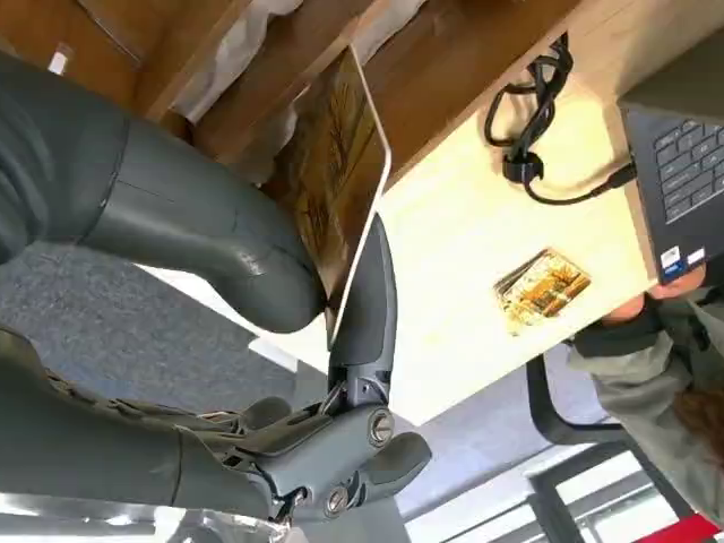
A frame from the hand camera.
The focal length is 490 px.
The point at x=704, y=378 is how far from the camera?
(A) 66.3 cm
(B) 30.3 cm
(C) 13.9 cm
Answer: A
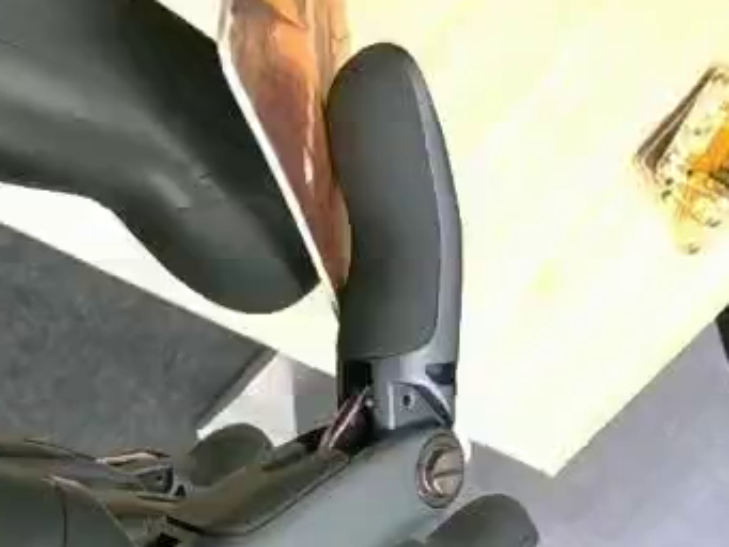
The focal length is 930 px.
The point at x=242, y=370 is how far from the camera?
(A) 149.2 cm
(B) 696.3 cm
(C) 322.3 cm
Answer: A
